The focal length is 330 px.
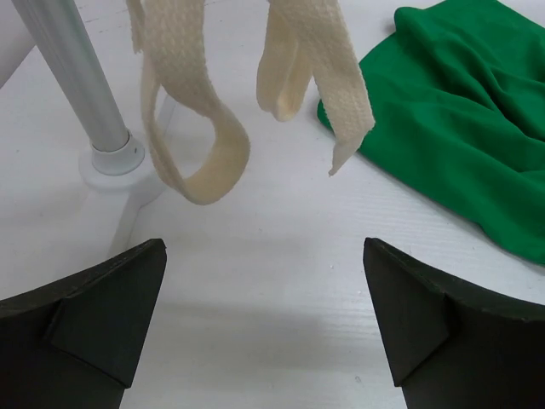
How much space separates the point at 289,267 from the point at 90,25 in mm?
361

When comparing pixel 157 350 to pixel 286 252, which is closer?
pixel 157 350

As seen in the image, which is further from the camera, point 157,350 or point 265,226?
point 265,226

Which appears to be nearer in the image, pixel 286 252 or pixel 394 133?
pixel 286 252

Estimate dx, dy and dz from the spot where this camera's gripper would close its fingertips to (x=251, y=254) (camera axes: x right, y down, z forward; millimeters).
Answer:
(-10, 14, 76)

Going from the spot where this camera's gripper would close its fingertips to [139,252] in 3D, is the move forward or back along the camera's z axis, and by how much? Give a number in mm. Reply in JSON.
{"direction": "back", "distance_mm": 24}

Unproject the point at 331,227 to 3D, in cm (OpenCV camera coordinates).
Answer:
(4.0, 1.3, 23.7)

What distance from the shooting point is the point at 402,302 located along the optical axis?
10.5cm

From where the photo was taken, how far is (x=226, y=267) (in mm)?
220

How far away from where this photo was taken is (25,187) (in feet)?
0.838

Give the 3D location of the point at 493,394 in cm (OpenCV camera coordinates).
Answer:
(4.4, 3.7, 6.6)

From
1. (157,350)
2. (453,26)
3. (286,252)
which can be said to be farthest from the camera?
(453,26)

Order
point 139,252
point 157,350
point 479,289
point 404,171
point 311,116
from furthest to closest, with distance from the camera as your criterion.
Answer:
point 311,116 > point 404,171 > point 157,350 > point 139,252 > point 479,289

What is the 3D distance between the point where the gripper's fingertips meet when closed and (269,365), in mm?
83

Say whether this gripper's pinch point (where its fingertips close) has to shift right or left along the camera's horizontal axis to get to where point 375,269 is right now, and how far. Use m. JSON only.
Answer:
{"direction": "right", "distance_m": 0.046}

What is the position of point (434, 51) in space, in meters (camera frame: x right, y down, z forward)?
(0.148, -0.146, 0.305)

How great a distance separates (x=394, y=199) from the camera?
9.82 inches

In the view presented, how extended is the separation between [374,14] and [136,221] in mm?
353

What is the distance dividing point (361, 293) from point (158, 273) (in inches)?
5.05

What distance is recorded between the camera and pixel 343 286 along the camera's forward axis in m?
0.214

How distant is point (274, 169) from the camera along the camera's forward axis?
26.4 centimetres

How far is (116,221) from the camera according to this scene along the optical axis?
22.4cm

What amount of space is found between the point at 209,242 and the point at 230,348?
0.071 meters

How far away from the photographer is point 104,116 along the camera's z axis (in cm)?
20.2

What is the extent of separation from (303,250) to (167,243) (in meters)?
0.094

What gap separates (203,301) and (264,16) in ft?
1.084

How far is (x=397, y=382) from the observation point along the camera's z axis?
112 millimetres
